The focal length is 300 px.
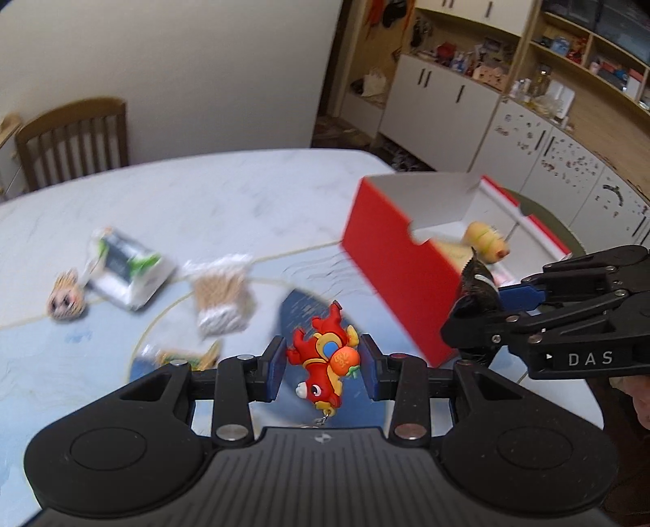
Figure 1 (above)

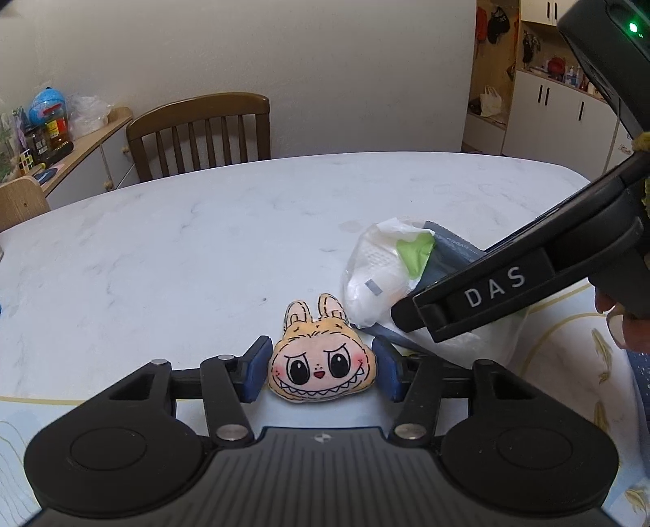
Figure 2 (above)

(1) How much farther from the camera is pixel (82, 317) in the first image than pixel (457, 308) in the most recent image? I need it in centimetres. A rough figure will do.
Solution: 14 centimeters.
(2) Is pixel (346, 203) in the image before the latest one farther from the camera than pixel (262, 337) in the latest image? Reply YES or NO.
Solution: YES.
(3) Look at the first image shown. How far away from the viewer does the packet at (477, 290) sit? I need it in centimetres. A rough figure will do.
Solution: 15 centimeters.
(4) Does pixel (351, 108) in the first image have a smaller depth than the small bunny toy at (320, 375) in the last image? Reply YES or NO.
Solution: NO.
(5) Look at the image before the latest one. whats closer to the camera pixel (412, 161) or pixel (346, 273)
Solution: Pixel (346, 273).
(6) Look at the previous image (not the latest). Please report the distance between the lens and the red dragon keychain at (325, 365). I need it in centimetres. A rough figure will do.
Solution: 14 centimeters.
